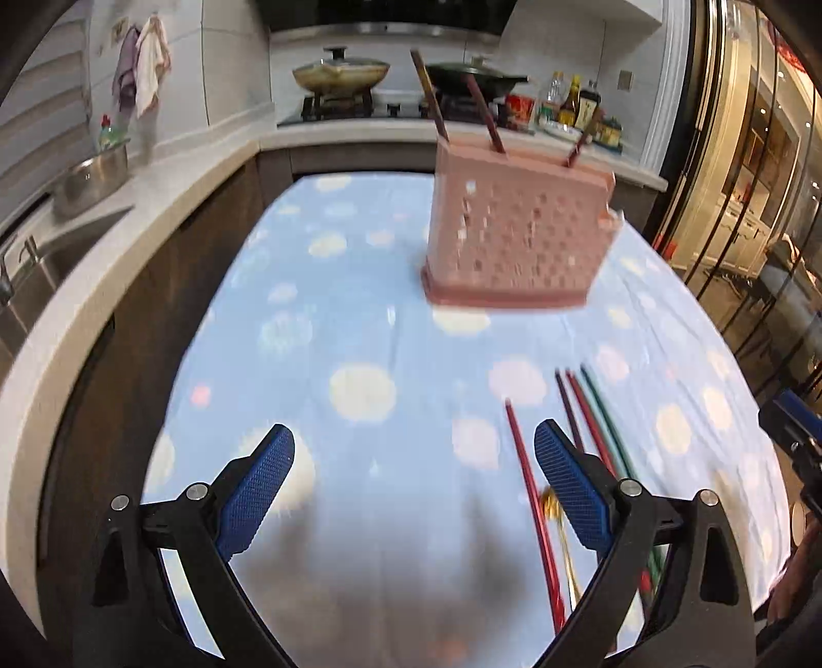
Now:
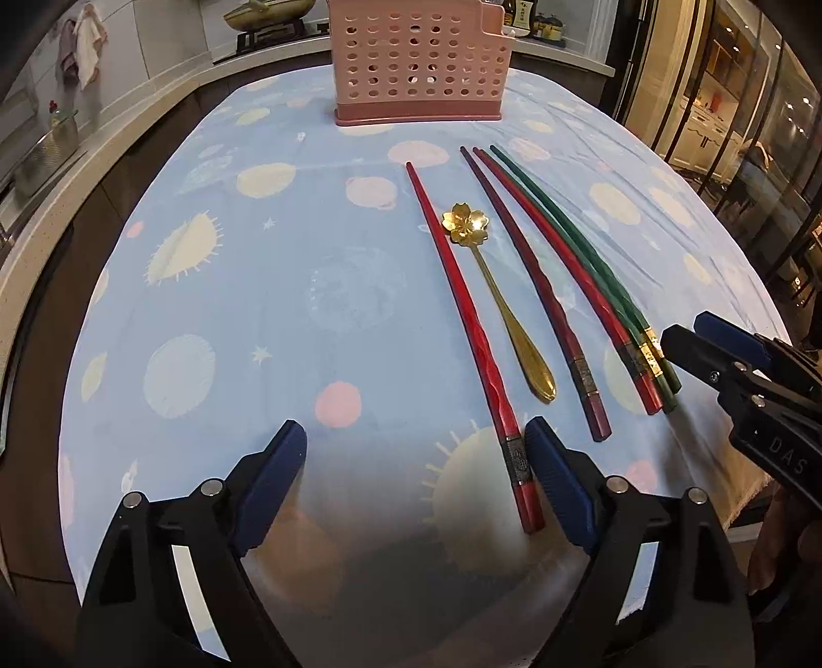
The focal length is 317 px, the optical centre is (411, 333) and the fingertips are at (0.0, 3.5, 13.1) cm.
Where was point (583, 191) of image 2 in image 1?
[651, 421]
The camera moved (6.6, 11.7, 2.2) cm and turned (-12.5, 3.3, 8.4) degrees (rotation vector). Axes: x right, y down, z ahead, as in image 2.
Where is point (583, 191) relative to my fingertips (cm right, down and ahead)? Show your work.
Same point in image 1: (651, 421)
Lens distortion: too large to triangulate
Depth ≈ 21.4 cm
Right of the camera ≈ 14.1 cm
Down from the camera ≈ -11.7 cm
Offset = (right, down, depth) - fingertips = (14.1, -11.7, 21.4) - (0.0, 3.5, 13.1) = (14.1, -15.2, 8.3) cm
Between the fingers? no
